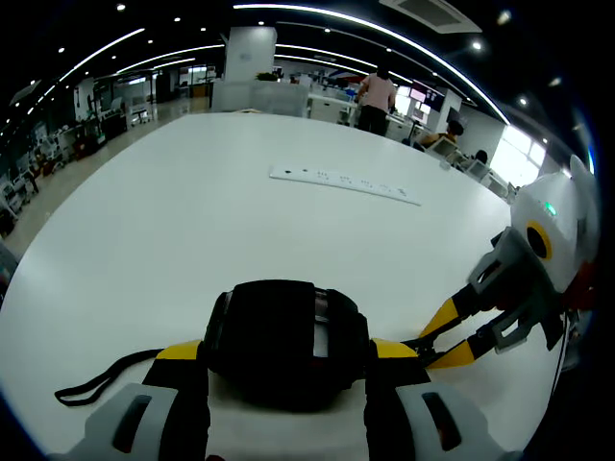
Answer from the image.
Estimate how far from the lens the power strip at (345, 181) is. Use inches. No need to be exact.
14 inches
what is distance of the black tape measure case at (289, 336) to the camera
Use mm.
64 millimeters
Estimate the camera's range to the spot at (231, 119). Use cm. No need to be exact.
61 centimeters
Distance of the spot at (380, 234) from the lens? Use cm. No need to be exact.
26 centimeters
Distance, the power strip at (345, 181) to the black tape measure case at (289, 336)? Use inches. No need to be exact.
13 inches
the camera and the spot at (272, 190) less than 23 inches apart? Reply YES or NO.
YES
